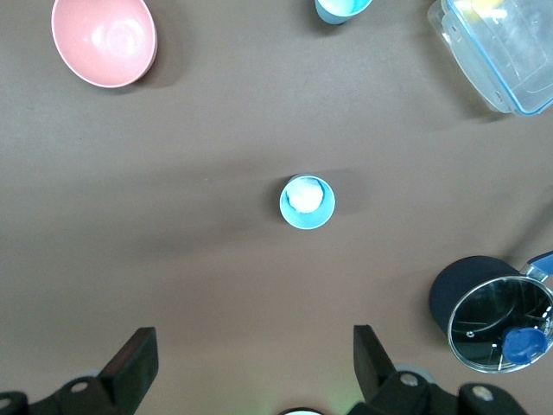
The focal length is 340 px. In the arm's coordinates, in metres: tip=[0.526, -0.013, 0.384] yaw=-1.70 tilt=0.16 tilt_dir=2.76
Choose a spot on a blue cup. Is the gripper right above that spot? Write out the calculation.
Blue cup: pixel (302, 220)
Going straight down, the gripper lands at: (278, 181)
Gap right in the image ≈ 0.038 m
Gap up in the image ≈ -0.059 m
Image right, in the arm's axes = (cos(yaw), sin(yaw)) = (cos(-1.70), sin(-1.70)) = (-0.129, -0.992)
Image up, in the arm's axes = (-sin(yaw), cos(yaw)) = (0.992, -0.129)
Move = gap right * image right + gap up * image up = 0.038 * (-0.129, -0.992) + (-0.059) * (0.992, -0.129) = (-0.063, -0.030) m
New position = tip + move = (0.526, -0.013) + (-0.063, -0.030) = (0.463, -0.043) m
Distance to move = sqrt((-0.063)^2 + (-0.030)^2) = 0.070 m
Lined up (within 0.02 m)? 0.070 >= 0.02, so no
